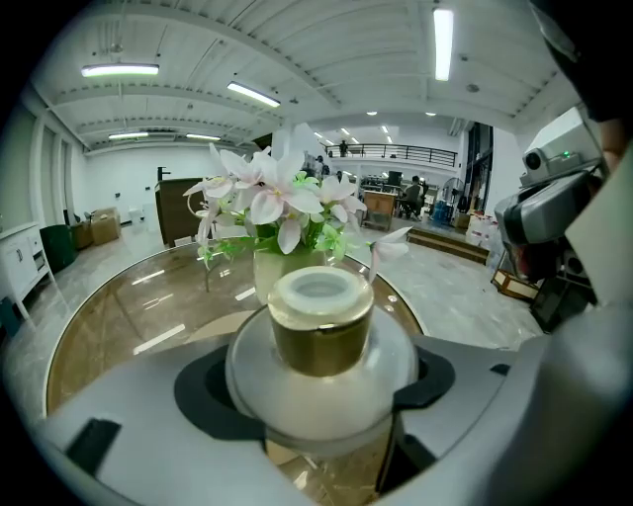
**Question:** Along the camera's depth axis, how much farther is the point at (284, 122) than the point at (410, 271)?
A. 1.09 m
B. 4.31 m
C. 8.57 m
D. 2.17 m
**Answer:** D. 2.17 m

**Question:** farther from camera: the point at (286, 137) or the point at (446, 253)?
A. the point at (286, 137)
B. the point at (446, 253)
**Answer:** A. the point at (286, 137)

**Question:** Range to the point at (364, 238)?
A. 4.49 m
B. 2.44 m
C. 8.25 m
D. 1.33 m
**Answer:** B. 2.44 m

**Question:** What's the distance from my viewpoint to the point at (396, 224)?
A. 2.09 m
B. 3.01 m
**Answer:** B. 3.01 m

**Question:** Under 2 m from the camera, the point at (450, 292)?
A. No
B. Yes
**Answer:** B. Yes

